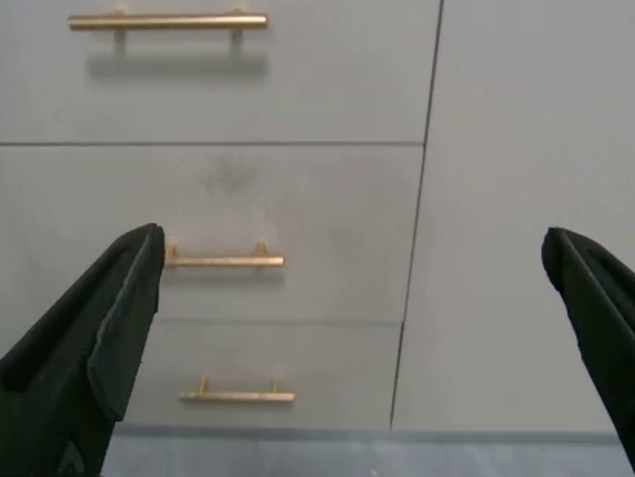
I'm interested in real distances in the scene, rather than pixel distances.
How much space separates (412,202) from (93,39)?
331mm

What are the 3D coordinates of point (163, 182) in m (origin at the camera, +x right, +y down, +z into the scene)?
(-0.155, -0.056, 0.509)

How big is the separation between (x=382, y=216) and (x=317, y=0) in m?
0.222

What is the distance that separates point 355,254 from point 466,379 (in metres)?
0.295

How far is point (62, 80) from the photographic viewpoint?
0.444 metres

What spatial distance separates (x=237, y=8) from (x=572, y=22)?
276 mm

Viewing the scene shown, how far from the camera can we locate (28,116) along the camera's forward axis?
46.5cm

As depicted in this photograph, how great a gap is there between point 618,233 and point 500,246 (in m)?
0.128

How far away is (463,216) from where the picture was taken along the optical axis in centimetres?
53.7

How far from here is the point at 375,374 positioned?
711mm

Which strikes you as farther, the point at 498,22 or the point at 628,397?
the point at 498,22

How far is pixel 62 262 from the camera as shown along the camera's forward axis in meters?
0.578

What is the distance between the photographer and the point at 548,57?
0.436 m

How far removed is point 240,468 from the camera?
798mm

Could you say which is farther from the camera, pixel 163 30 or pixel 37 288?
pixel 37 288

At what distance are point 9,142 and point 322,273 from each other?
34.4cm

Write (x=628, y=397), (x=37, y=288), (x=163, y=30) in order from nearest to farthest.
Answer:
1. (x=628, y=397)
2. (x=163, y=30)
3. (x=37, y=288)

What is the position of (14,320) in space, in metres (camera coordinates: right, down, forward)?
(-0.391, 0.106, 0.645)

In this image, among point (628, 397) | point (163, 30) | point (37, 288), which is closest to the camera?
point (628, 397)

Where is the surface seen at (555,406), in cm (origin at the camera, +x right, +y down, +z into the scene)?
(36.7, 25.9, 76.2)

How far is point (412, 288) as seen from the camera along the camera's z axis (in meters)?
0.605

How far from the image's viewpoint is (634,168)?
501 millimetres
